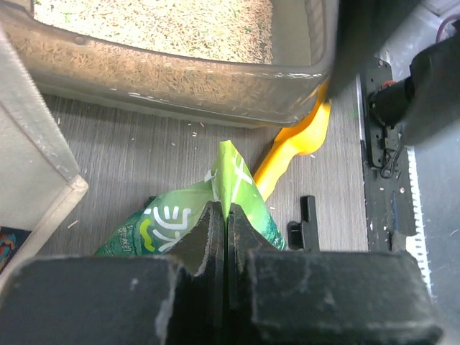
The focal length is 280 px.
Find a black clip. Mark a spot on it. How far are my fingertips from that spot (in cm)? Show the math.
Where the fingertips would meet: at (224, 208), depth ≈ 14.9 cm
Black clip: at (302, 233), depth ≈ 33.7 cm
Forward = object depth - fingertip depth = 33.7 - 14.9 = 18.8 cm
Right of the fingertips ≈ 9.0 cm
Down from the fingertips ≈ 5.3 cm
Straight-line distance = √(forward² + right² + down²) = √(18.8² + 9.0² + 5.3²) = 21.5 cm
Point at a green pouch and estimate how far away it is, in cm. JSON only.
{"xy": [155, 228], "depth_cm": 16.8}
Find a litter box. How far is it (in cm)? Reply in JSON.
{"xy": [70, 65], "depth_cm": 20.3}
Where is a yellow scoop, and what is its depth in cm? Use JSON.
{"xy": [302, 139], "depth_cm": 32.6}
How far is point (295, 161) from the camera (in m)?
0.38
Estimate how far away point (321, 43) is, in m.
0.27
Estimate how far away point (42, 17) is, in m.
0.27
